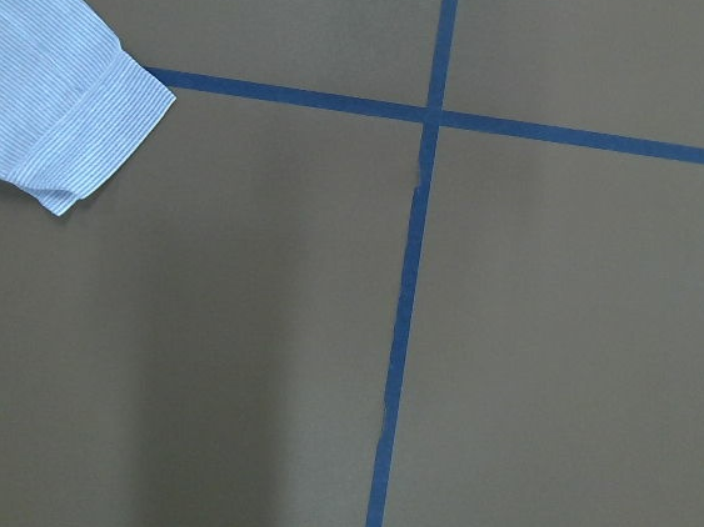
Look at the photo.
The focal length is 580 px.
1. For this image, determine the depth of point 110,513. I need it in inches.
It's roughly 14.1 inches from the lens.
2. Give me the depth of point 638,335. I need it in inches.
14.2 inches or so.
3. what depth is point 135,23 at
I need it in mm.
Its depth is about 355 millimeters.
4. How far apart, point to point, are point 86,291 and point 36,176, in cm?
~7.5 centimeters
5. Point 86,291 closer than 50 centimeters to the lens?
yes
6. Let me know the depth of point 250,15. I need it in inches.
14.0 inches, roughly.
